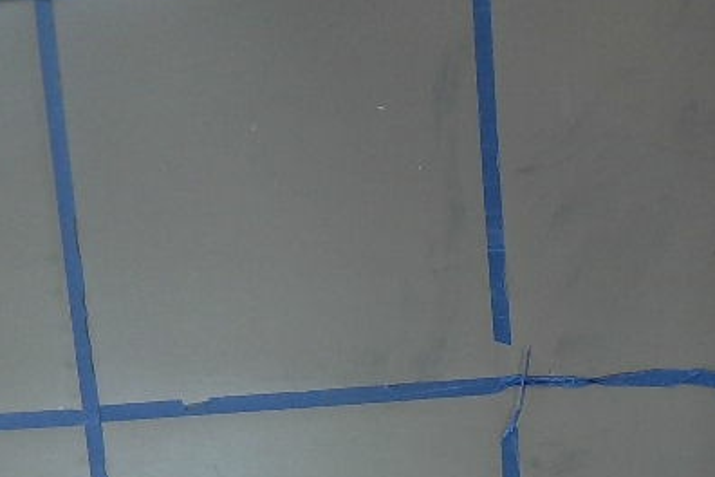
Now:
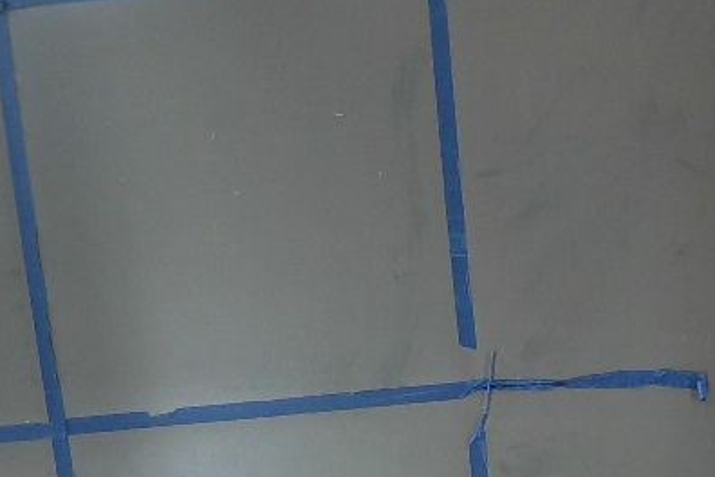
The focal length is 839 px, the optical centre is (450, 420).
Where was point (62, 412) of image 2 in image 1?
[96, 399]
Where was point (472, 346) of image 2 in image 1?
[507, 341]
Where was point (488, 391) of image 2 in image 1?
[522, 387]
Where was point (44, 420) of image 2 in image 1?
[77, 406]
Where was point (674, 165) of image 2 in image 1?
[713, 165]
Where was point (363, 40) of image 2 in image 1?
[407, 35]
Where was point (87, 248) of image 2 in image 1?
[126, 236]
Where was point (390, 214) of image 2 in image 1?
[429, 208]
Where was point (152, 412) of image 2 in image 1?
[186, 401]
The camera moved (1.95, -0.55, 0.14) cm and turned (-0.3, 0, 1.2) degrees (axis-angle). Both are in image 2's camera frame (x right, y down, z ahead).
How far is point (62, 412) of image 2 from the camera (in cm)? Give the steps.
In image 1: (96, 399)
Lens distortion: small
Corrected for the turn = (96, 399) rotated by (0.3, 0, -1.2) degrees = (96, 402)
Parallax in x = 96 − 62 = 34 px
Pixels from centre = 96 − 450 = -354 px
Depth = (focal length × move right − pixels from centre × move ahead) / parallax = (839 × 1.95 − (-354) × 0.14) / 34 = (1636.05 − (-49.56)) / 34 = 1685.61 / 34 = 49.6 cm
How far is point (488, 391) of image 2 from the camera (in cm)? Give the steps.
In image 1: (522, 387)
Lens distortion: small
Corrected for the turn = (522, 387) rotated by (0.3, 0, -1.2) degrees = (521, 381)
Parallax in x = 521 − 488 = 33 px
Pixels from centre = 521 − 450 = 71 px
Depth = (focal length × move right − pixels from centre × move ahead) / parallax = (839 × 1.95 − 71 × 0.14) / 33 = (1636.05 − 9.94) / 33 = 1626.11 / 33 = 49.3 cm
